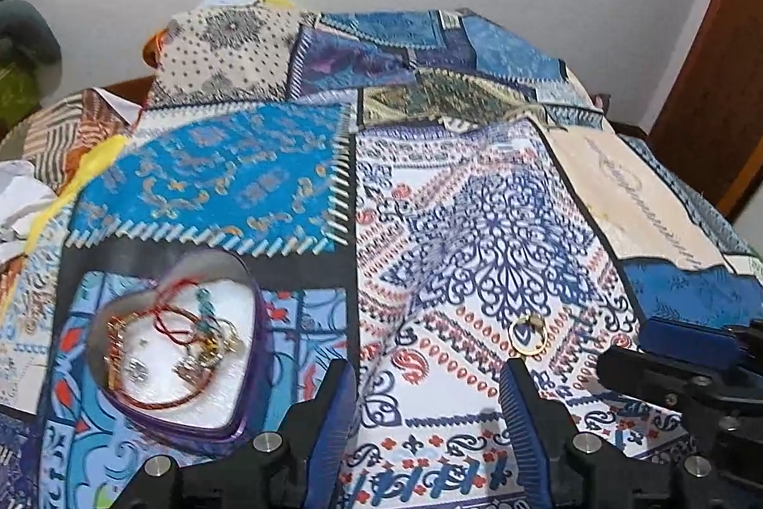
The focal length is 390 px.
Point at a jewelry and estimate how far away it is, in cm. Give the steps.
Position in the image: (533, 319)
Endpoints: (521, 315), (537, 357)
Size in the image = √((537 - 521)² + (357 - 315)²) = 45 px
True size ≈ 2.1 cm
Depth = focal length · true size / size in the image = 390 · 2.1 / 45 = 18.2 cm
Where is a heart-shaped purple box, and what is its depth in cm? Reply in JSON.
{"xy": [206, 265], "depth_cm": 17.6}
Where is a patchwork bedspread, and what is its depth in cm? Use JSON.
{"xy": [415, 180], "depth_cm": 29.6}
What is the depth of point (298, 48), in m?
0.507
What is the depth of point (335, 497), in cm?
12.0
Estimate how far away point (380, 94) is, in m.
0.428
